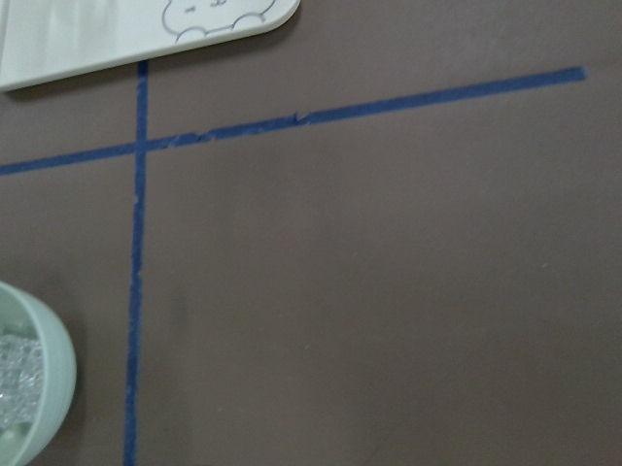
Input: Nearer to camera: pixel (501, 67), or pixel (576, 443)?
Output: pixel (576, 443)
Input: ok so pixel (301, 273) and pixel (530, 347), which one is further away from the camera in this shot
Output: pixel (301, 273)
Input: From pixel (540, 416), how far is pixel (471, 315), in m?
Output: 0.066
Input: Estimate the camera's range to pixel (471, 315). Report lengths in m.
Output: 0.277
